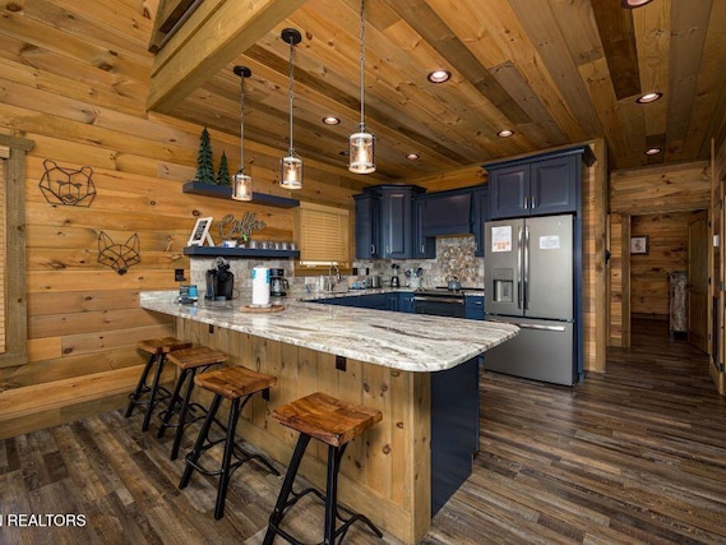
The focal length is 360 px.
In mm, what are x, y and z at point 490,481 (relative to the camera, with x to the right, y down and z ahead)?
(733, 1198, 2016)

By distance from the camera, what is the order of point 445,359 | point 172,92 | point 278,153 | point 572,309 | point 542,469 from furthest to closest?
point 278,153 → point 572,309 → point 172,92 → point 542,469 → point 445,359

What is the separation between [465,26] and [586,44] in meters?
0.85

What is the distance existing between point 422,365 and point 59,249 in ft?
10.00

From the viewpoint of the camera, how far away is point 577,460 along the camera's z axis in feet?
7.23

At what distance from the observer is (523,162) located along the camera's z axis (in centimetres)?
378

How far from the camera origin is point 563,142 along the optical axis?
4.09m

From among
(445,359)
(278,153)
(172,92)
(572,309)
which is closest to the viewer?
(445,359)

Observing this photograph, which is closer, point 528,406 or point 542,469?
point 542,469

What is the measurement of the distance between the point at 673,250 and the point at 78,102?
9624 millimetres

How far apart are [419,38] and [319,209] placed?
2.79 metres

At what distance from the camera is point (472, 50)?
2.38 meters

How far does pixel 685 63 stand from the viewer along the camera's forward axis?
2462mm

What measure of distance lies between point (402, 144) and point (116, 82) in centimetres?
276

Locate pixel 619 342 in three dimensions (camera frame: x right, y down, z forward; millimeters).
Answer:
(3863, 1056, 5219)

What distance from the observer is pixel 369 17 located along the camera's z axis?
2.13 m

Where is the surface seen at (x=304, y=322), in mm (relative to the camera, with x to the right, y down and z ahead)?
(-335, 288, 2077)

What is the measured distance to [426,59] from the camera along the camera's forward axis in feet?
8.13

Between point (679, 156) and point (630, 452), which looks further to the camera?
point (679, 156)

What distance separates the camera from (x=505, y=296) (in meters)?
3.89

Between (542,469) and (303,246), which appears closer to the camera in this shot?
(542,469)

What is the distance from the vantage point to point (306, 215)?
4.68 metres

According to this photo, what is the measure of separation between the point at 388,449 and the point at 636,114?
3792mm
